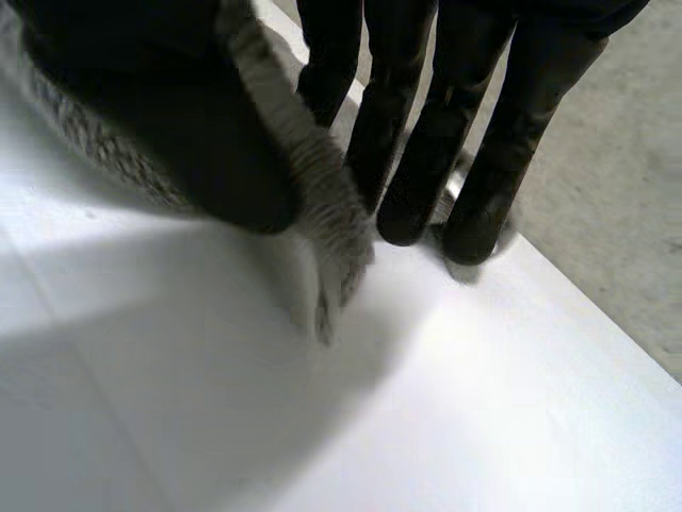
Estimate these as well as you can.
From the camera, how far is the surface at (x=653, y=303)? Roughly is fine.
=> About 0.49 metres.
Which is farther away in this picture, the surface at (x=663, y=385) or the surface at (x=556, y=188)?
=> The surface at (x=556, y=188) is deeper.
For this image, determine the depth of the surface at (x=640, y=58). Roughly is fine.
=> Estimated at 0.46 metres.
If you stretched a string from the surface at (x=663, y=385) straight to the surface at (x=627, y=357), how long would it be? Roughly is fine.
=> Estimated: 0.05 metres.
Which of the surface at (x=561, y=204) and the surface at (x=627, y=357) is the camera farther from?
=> The surface at (x=561, y=204), it's more distant.
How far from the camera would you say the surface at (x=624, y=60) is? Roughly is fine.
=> 0.47 metres.
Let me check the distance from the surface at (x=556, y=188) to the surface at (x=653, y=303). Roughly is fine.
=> They're about 0.17 metres apart.
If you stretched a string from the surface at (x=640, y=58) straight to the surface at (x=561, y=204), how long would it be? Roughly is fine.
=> About 0.18 metres.
